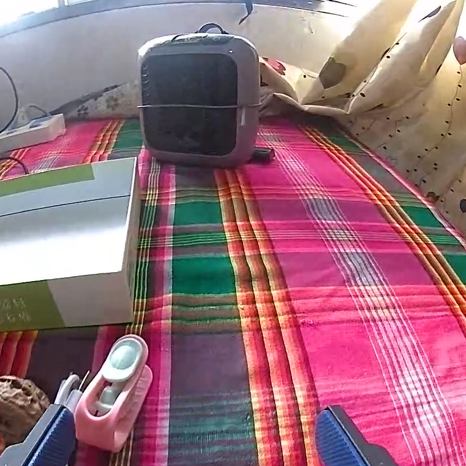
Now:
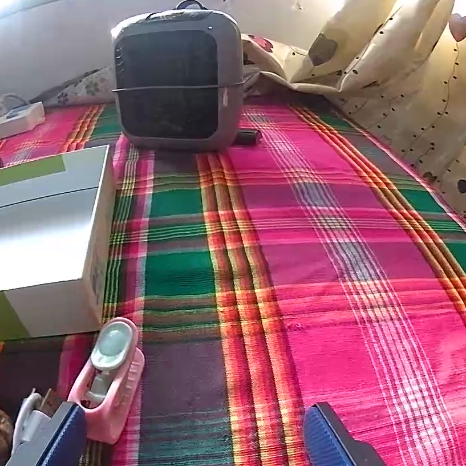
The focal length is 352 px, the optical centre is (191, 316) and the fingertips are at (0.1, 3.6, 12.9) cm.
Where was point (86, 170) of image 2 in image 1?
[115, 179]
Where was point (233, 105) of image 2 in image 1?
[250, 124]
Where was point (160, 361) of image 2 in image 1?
[186, 350]
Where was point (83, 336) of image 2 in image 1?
[115, 327]
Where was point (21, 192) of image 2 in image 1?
[50, 197]
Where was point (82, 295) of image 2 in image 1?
[120, 287]
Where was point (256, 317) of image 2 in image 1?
[273, 314]
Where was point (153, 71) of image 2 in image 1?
[177, 90]
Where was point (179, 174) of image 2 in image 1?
[200, 188]
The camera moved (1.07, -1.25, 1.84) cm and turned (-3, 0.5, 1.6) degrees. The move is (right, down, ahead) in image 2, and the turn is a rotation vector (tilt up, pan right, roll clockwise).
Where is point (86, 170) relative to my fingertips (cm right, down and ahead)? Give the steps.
Same point in image 1: (115, 179)
Lens distortion: too large to triangulate
Depth ≈ 23.7 cm
Right of the camera ≈ -7.8 cm
Down from the camera ≈ -10.9 cm
Offset = (right, down, depth) - fingertips = (-7.8, -10.9, 23.7) - (0.1, 3.6, 12.9) = (-7.9, -14.5, 10.8) cm
Between the fingers? no
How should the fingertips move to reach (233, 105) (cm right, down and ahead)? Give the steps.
Same point in image 1: (250, 124)
Lens distortion: too large to triangulate
Depth ≈ 25.1 cm
Right of the camera ≈ 3.4 cm
Down from the camera ≈ -17.5 cm
Offset = (right, down, depth) - fingertips = (3.4, -17.5, 25.1) - (0.1, 3.6, 12.9) = (3.3, -21.1, 12.2) cm
Between the fingers? no
